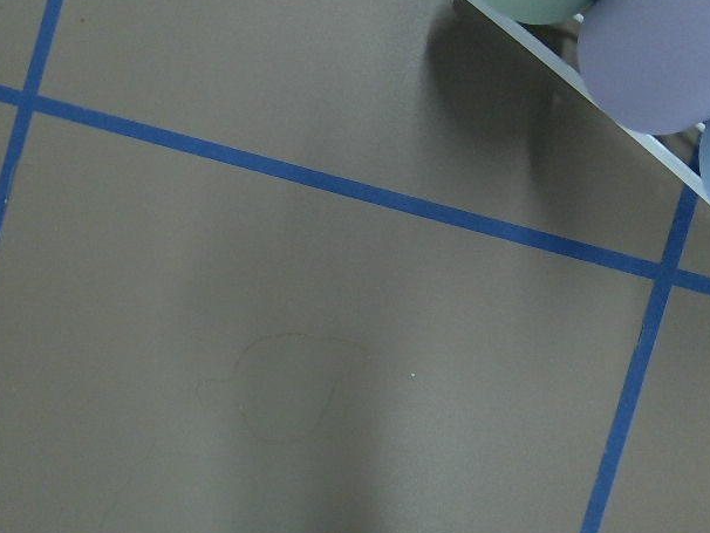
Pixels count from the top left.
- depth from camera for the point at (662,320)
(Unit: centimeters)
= 31.2
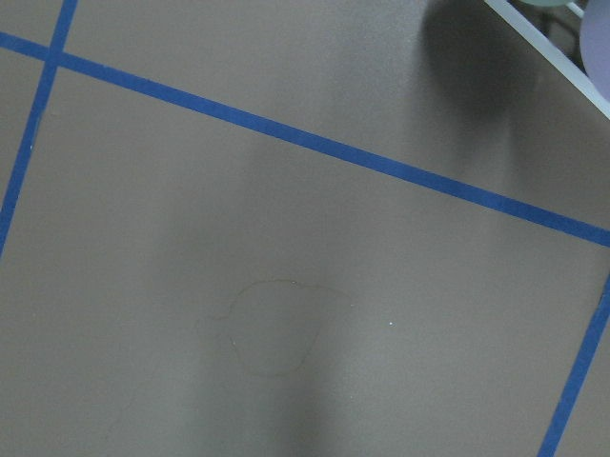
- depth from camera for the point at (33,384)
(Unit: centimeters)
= 31.5
